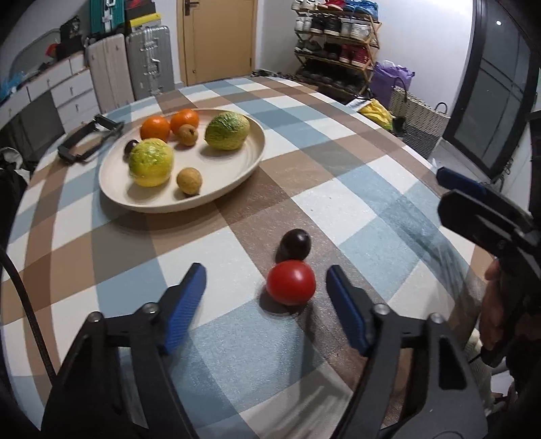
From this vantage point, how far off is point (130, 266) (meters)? Approx. 0.16 m
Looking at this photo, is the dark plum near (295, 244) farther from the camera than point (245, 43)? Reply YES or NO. NO
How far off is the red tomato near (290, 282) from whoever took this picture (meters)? Approx. 0.13 m
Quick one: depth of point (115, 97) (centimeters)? Approx. 122 cm
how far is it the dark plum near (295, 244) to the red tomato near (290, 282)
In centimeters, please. Approx. 4 cm
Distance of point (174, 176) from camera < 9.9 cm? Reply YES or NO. NO
